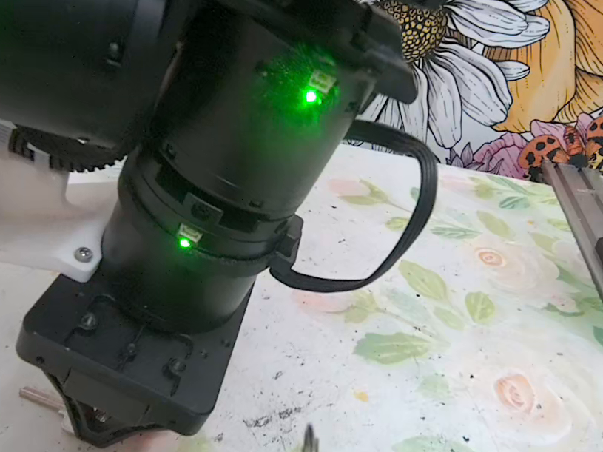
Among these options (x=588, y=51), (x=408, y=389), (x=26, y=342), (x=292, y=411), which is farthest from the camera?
(x=588, y=51)

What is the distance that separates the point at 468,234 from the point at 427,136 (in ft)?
0.813

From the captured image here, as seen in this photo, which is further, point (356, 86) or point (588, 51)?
point (588, 51)

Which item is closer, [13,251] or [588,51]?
[13,251]

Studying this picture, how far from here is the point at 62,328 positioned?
0.158 m

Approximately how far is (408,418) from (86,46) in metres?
0.239

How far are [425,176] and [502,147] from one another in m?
0.516

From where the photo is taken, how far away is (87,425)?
0.230 metres

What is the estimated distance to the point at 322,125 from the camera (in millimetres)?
136

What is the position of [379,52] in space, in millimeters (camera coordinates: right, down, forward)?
(21, -44, 136)

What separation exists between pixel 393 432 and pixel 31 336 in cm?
18.6

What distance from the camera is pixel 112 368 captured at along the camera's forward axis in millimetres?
158

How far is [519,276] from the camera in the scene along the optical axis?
406 mm

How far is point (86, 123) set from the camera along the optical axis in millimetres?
116

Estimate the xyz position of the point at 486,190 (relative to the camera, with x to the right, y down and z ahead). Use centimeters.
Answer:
(20.3, -3.7, 54.3)

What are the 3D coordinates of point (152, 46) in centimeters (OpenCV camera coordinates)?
(-3.3, -3.7, 11.2)

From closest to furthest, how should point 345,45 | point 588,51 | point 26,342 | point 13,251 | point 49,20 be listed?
point 49,20 → point 345,45 → point 26,342 → point 13,251 → point 588,51

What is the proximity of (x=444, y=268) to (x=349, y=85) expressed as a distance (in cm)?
30.0

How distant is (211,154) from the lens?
139 mm

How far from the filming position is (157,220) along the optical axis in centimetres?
15.5

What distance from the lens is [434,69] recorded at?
0.638m

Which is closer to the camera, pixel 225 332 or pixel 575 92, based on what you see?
pixel 225 332

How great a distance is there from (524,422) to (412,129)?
18.02 inches
